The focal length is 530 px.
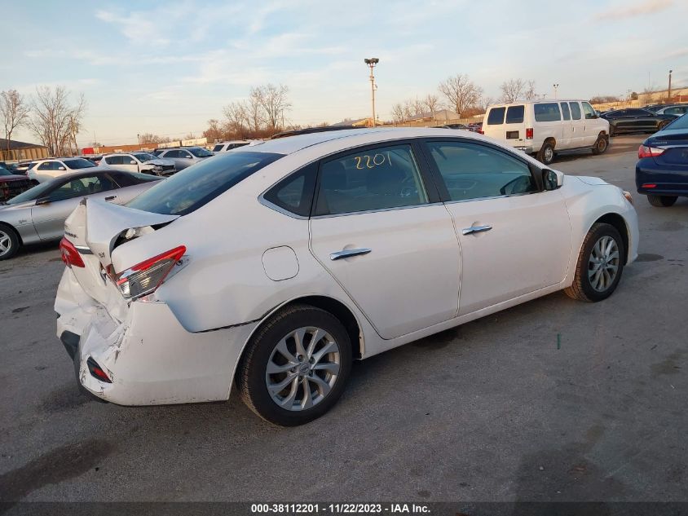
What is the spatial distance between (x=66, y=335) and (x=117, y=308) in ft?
2.26

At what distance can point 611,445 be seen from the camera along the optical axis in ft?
8.99

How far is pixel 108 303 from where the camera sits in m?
3.02

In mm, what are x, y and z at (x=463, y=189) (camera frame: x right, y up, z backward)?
(855, 490, -3827)

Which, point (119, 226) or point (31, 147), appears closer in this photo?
point (119, 226)

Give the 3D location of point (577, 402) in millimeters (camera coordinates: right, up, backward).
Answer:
(1381, -852, -3161)

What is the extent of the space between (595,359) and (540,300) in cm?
123

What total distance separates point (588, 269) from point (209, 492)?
3.52 metres

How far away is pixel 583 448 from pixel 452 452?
658 mm

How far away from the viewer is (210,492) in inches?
103

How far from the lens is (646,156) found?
8098 millimetres

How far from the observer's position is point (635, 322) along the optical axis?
14.0ft

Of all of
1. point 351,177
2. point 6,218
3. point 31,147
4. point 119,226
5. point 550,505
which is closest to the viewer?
point 550,505

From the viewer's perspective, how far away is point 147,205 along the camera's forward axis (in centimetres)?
339

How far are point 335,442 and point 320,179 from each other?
1.53 metres

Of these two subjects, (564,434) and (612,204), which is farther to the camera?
(612,204)

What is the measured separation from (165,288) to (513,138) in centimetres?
1690

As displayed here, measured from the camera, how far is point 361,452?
2.85m

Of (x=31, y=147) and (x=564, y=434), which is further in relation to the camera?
(x=31, y=147)

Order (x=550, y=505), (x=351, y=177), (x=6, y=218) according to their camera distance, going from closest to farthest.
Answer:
(x=550, y=505), (x=351, y=177), (x=6, y=218)

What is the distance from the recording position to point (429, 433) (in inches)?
117

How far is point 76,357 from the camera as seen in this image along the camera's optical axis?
9.97ft

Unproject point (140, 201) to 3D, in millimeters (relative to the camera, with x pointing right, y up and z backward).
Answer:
(-1353, 375, -3560)
